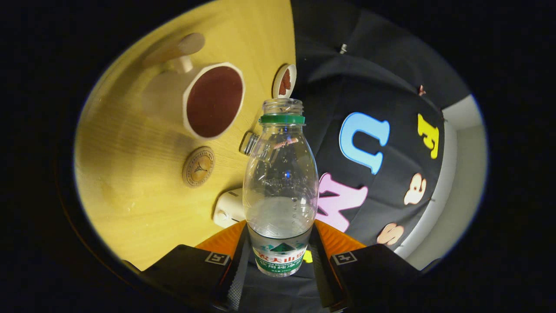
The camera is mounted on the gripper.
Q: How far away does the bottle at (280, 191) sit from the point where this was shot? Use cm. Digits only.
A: 9.1
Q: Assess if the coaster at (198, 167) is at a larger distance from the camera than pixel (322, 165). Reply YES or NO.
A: NO
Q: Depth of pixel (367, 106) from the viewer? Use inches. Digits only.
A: 25.3
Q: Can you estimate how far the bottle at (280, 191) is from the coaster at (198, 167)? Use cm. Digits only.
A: 23.4
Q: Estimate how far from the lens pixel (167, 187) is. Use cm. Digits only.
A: 18.5
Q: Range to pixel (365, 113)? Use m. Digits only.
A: 0.643
